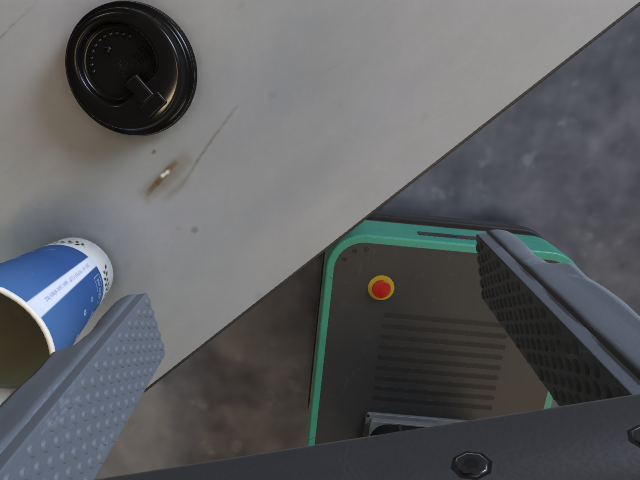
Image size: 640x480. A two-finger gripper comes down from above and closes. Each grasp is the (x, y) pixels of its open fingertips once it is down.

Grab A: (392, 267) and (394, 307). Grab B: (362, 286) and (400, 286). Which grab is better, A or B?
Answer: B

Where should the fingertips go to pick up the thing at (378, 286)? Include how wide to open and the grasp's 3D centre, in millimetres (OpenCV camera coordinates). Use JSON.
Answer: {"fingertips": [[365, 292], [396, 284]], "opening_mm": 58, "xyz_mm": [111, 88, 983]}

